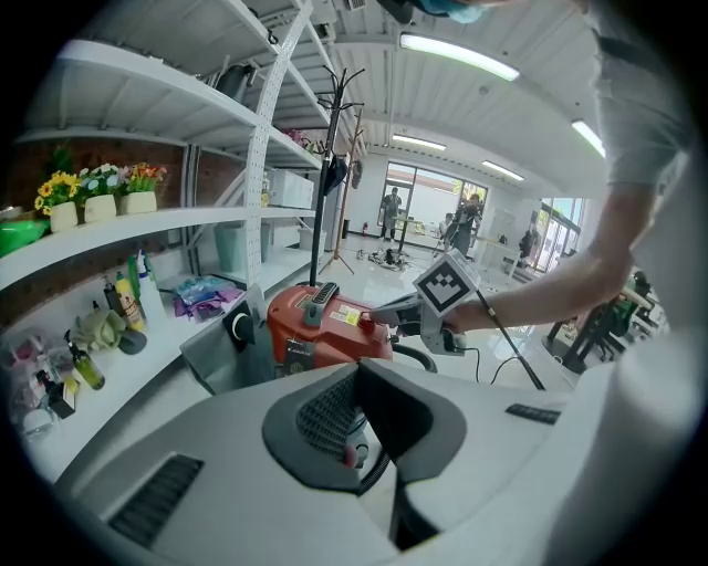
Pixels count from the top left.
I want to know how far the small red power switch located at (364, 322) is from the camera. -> 13 in.
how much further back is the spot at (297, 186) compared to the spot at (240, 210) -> 20 in.
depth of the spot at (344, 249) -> 116 in.
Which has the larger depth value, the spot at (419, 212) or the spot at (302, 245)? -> The spot at (419, 212).
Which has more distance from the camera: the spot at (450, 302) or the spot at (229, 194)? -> The spot at (229, 194).
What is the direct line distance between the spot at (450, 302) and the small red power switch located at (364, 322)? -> 7 in.
